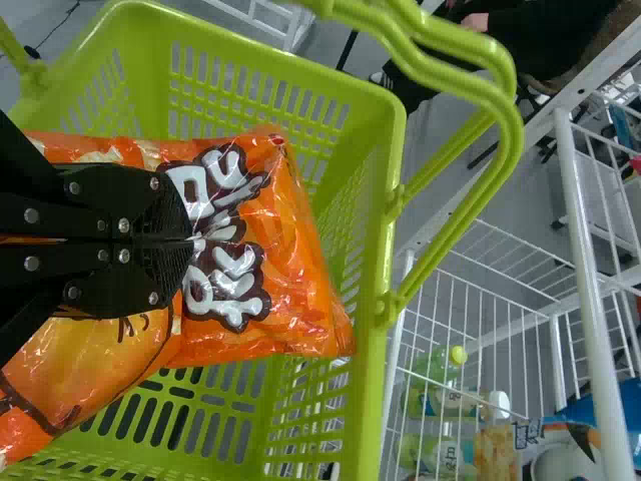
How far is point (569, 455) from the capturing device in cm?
36.6

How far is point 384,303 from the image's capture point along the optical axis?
0.262 m

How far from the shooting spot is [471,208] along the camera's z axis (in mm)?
196

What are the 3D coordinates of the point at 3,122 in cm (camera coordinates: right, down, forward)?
(-7.4, -2.7, 9.0)

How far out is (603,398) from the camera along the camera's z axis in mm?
205

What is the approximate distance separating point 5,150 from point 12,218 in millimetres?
16

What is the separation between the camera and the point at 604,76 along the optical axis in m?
0.328

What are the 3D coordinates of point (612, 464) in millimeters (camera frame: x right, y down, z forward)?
(137, 108, 187)

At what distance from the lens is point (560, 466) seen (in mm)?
365

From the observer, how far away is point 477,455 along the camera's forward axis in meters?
0.447

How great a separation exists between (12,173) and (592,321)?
28.0 centimetres

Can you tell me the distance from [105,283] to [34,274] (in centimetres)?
2.9

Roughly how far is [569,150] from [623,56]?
0.084 metres

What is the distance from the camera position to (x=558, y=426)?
397 millimetres

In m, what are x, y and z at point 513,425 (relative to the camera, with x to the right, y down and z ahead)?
(0.212, 0.211, 0.440)

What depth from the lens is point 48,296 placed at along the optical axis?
106 mm
